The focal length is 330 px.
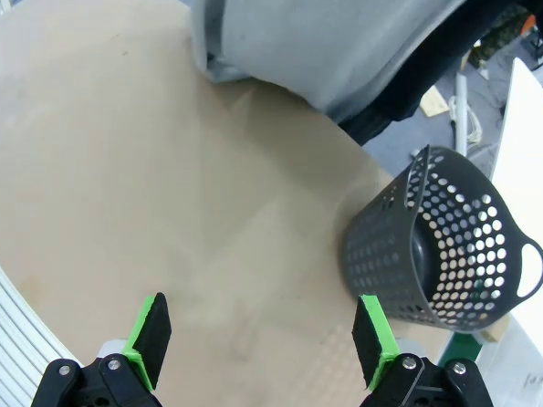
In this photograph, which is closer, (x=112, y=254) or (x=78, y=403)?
(x=78, y=403)

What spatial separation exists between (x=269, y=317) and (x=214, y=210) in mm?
179

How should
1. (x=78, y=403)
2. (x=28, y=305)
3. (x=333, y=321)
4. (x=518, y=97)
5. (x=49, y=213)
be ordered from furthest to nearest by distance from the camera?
(x=518, y=97) > (x=333, y=321) > (x=49, y=213) > (x=28, y=305) > (x=78, y=403)

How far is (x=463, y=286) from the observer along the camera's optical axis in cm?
46.3

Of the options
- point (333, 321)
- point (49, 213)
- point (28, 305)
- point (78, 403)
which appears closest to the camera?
point (78, 403)

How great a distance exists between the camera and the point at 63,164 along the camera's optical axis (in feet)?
1.459

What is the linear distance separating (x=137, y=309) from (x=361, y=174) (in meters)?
0.439

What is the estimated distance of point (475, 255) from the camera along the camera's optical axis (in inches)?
18.00

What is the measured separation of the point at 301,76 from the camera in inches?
19.27

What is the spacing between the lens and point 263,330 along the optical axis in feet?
1.501

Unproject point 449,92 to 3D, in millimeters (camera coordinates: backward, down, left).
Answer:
(-2207, -862, -1374)

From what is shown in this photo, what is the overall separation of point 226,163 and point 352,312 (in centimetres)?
31.3

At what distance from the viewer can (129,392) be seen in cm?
7.5

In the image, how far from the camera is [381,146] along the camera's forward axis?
1801 millimetres

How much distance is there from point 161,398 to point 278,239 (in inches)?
11.61

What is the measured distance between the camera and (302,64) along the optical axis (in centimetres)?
46.4

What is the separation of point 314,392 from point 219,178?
366mm

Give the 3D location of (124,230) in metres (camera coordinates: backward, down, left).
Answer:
(-0.445, 0.038, 0.212)

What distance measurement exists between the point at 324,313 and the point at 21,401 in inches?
21.68

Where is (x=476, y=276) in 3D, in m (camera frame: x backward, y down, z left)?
(-0.443, 0.111, -0.323)

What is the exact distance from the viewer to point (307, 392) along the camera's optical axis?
44.4 centimetres

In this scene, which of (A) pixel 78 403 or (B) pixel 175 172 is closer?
(A) pixel 78 403

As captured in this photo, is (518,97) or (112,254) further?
(518,97)
